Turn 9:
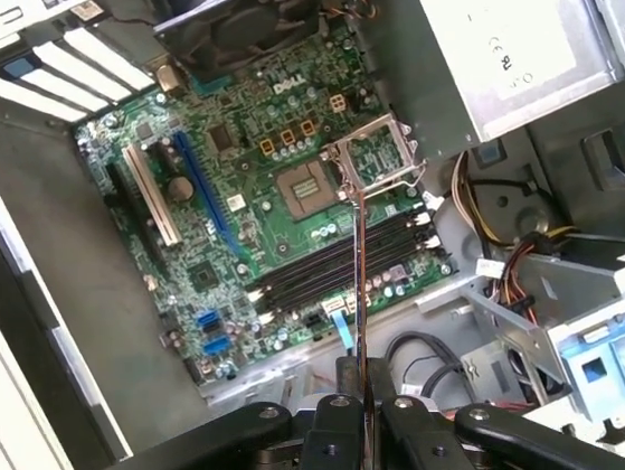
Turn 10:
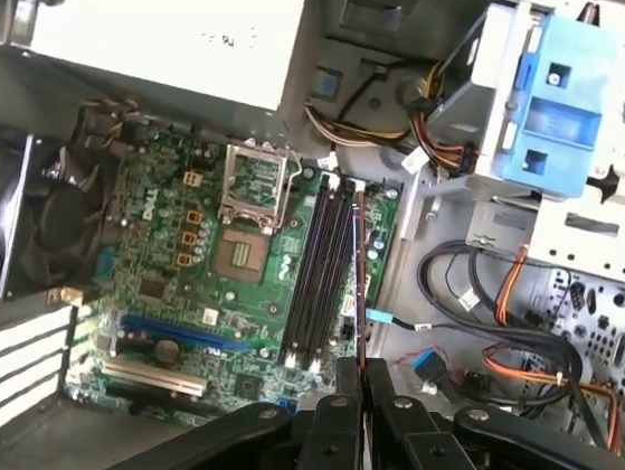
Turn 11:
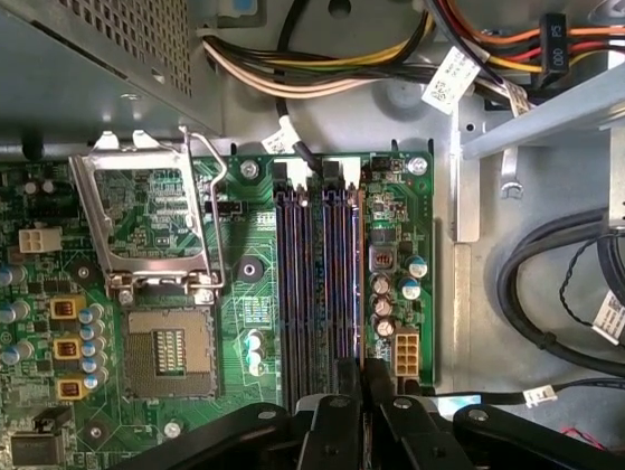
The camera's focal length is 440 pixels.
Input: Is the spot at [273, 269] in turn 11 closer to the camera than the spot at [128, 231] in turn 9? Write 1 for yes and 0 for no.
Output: 1
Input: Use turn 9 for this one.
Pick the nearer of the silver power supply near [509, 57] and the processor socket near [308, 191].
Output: silver power supply
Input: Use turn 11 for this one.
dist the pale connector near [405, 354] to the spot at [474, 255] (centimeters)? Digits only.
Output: 5.9
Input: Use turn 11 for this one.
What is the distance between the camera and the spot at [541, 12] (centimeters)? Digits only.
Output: 15.9
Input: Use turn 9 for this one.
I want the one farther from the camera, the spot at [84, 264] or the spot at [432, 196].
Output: spot at [432, 196]
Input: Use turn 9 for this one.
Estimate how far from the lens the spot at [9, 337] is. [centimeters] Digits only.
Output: 22.5
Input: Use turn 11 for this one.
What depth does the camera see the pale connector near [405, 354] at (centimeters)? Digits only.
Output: 18.3
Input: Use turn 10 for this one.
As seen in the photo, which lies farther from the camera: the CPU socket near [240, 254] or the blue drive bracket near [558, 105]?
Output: CPU socket
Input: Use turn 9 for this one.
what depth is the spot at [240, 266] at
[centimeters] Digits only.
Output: 37.6
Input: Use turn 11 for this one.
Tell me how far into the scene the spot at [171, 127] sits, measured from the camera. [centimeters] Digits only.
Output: 16.5
